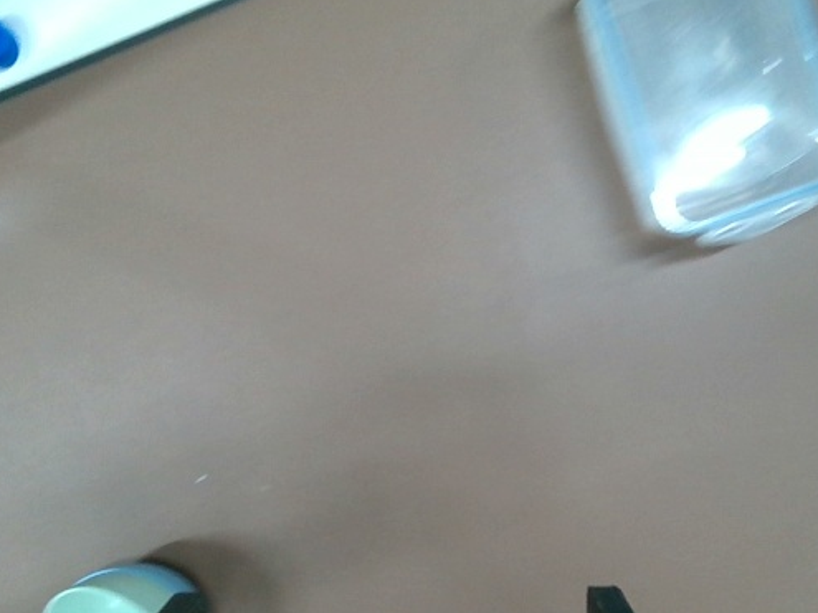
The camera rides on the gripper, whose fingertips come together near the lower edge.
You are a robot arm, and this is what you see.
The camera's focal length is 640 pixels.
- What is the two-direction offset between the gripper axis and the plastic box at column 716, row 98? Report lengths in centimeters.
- 21.5 cm right; 22.1 cm up
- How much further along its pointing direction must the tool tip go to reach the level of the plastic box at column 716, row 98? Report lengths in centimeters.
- 32.7 cm
